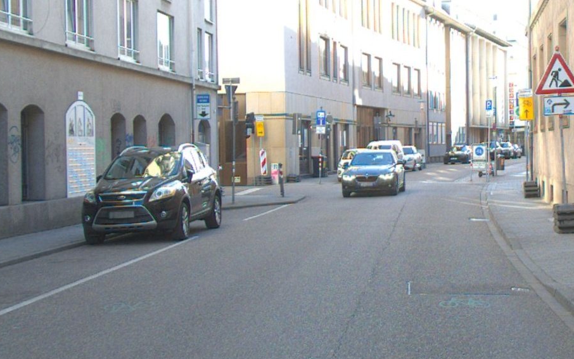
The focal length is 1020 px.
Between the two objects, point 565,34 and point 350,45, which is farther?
point 350,45

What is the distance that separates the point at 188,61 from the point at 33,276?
18.3 meters

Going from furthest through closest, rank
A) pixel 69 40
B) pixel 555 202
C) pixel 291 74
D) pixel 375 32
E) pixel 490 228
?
pixel 375 32, pixel 291 74, pixel 555 202, pixel 69 40, pixel 490 228

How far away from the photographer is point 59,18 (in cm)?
2175

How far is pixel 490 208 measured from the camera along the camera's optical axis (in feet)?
84.4

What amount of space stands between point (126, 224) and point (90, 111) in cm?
574

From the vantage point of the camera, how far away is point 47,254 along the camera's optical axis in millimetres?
17351

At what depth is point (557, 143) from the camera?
23.7 m

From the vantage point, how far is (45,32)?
20981 millimetres

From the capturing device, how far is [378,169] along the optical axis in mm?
32709

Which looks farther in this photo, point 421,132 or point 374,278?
point 421,132

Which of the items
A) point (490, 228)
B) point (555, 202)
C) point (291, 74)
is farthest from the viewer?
point (291, 74)

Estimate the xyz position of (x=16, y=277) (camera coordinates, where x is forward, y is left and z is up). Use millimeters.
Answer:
(14029, 3526, -1220)

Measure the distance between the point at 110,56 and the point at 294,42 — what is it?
24442 millimetres

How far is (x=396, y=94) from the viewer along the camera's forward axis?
72.2 meters

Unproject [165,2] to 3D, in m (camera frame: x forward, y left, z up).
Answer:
(29.41, 3.40, 4.75)

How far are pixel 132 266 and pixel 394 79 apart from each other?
190 ft

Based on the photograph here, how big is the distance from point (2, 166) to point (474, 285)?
10.9m

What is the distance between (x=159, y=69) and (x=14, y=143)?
9581 millimetres

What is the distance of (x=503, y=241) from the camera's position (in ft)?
56.3

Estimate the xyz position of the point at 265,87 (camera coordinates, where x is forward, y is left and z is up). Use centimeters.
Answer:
(4744, 99, 405)

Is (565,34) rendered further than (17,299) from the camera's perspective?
Yes

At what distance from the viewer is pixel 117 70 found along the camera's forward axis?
83.1ft
